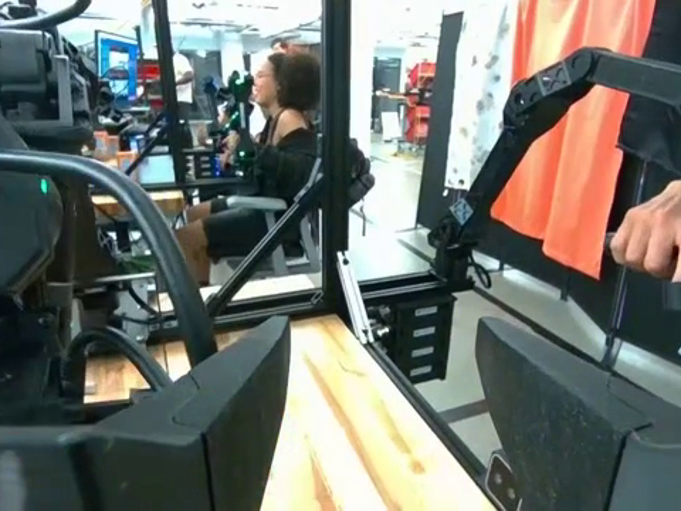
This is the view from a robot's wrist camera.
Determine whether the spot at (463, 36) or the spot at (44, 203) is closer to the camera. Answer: the spot at (44, 203)
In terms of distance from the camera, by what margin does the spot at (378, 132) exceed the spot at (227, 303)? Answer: about 396.4 centimeters
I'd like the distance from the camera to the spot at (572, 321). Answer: about 303.7 centimeters
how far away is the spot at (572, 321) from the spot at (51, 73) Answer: about 332.5 centimeters
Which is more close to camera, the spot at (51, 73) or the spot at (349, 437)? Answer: the spot at (51, 73)
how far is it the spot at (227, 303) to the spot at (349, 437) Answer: about 34.2 centimeters
